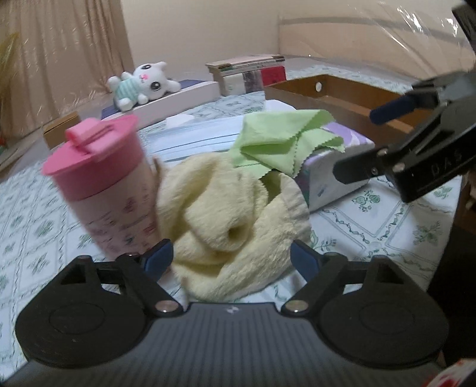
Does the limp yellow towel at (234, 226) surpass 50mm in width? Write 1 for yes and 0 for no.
1

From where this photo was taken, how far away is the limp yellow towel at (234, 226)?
6.3in

